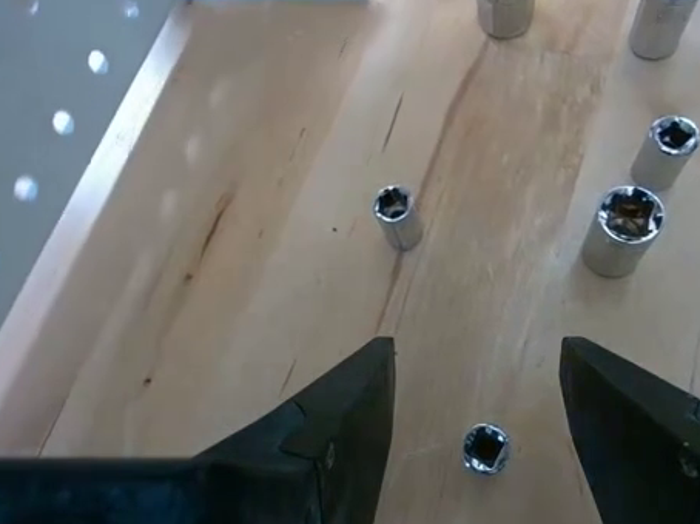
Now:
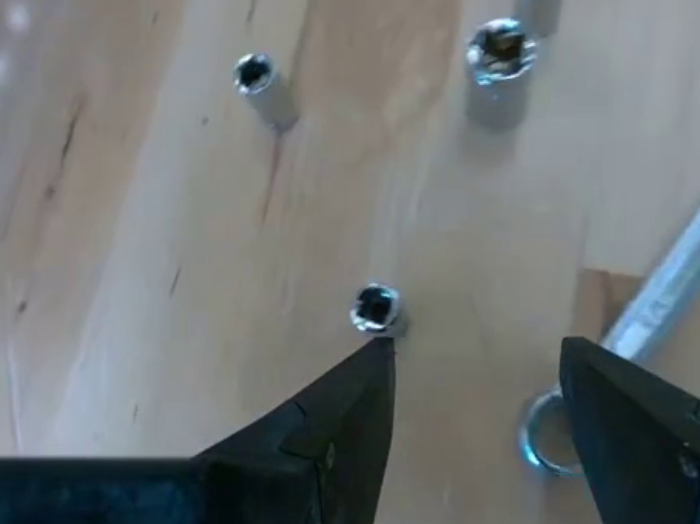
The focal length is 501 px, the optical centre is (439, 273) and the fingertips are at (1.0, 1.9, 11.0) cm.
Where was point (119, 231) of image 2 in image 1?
[244, 321]
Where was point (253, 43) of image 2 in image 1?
[386, 166]
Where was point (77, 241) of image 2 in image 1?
[205, 325]
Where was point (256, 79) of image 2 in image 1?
[391, 205]
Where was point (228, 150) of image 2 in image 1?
[352, 260]
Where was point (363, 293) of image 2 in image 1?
[473, 431]
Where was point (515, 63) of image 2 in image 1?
[640, 225]
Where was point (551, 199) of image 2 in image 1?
[658, 347]
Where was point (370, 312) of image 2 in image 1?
[477, 450]
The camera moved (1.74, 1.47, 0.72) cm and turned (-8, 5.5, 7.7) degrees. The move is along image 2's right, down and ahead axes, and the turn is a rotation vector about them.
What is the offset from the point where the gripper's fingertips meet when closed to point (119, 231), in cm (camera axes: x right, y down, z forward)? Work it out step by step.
Same point in image 1: (244, 321)
Lens distortion: small
Corrected for the turn = (244, 321) rotated by (8, -5.5, -7.7) degrees = (192, 282)
Disparity in x = 192 - 119 = 73 px
Pixels from centre = 192 - 439 = -247 px
Depth = (focal length · move right - pixels from centre · move ahead) / disparity = (501 · 1.74 - (-247) · 0.72) / 73 = (871.74 - (-177.84)) / 73 = 1049.58 / 73 = 14.4 cm
Right of the camera = (x - centre x) · depth / focal length = (119 - 439) · 14.4 / 501 = -9.2 cm
Down from the camera = (y - centre y) · depth / focal length = (231 - 273) · 14.4 / 501 = -1.2 cm
Offset = (right, down, depth) - fingertips = (-9.2, -1.2, 14.4) - (1.0, 1.9, 11.0) = (-10.2, -3.1, 3.4) cm
If I closed now, would that point be between the fingertips? no
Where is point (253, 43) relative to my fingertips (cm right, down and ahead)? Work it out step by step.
Same point in image 1: (386, 166)
Lens distortion: small
Corrected for the turn = (386, 166) rotated by (8, -5.5, -7.7) degrees = (314, 100)
Disparity in x = 314 - 253 = 61 px
Pixels from centre = 314 - 439 = -125 px
Depth = (focal length · move right - pixels from centre · move ahead) / disparity = (501 · 1.74 - (-125) · 0.72) / 61 = (871.74 - (-90)) / 61 = 961.74 / 61 = 15.8 cm
Right of the camera = (x - centre x) · depth / focal length = (253 - 439) · 15.8 / 501 = -5.9 cm
Down from the camera = (y - centre y) · depth / focal length = (43 - 273) · 15.8 / 501 = -7.3 cm
Offset = (right, down, depth) - fingertips = (-5.9, -7.3, 15.8) - (1.0, 1.9, 11.0) = (-6.9, -9.2, 4.8) cm
If I closed now, would that point be between the fingertips? no
